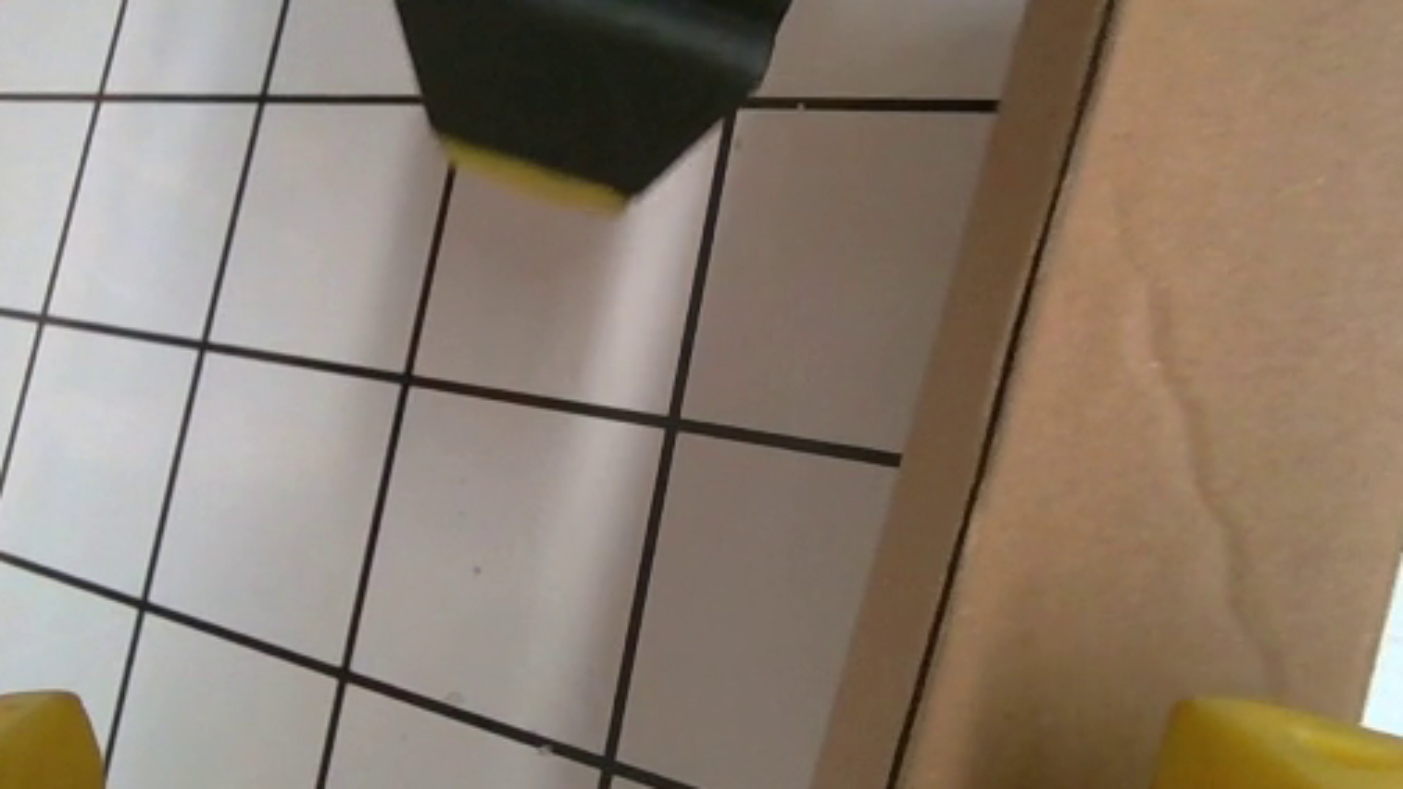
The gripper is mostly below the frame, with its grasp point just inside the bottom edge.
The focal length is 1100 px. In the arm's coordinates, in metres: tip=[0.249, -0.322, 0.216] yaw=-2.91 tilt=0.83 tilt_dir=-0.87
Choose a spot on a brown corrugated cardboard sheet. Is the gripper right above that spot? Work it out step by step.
Brown corrugated cardboard sheet: pixel (1173, 434)
Going straight down, the gripper lands at: (987, 677)
Offset right in the picture ≈ 0.045 m
Offset up in the picture ≈ 0.028 m
Picture right, in the arm's axes = (cos(yaw), sin(yaw)) = (cos(-2.91), sin(-2.91)) = (-0.973, -0.230)
Picture up, in the arm's axes = (-sin(yaw), cos(yaw)) = (0.230, -0.973)
Move = offset right · picture right + offset up · picture up = 0.045 · (-0.973, -0.230) + 0.028 · (0.230, -0.973) = (-0.037, -0.038) m
Goal = tip + move = (0.249, -0.322) + (-0.037, -0.038) = (0.212, -0.360) m
Length of the move = √((-0.037)² + (-0.038)²) = 0.053 m
Lined up (within 0.02 m)? 0.053 ≥ 0.02, so no
